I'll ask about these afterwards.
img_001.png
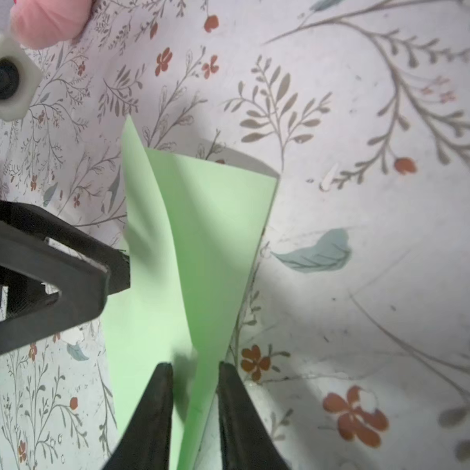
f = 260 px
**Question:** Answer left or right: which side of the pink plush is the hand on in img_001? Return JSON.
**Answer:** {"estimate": "right"}

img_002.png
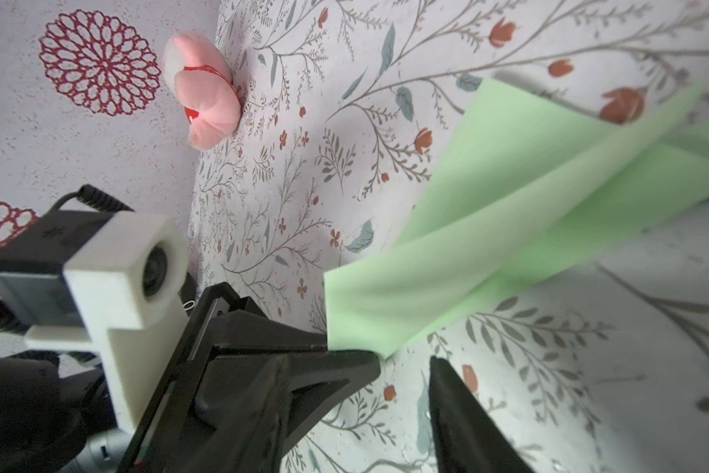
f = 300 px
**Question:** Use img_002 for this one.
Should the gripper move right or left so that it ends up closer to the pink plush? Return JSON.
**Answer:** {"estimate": "left"}

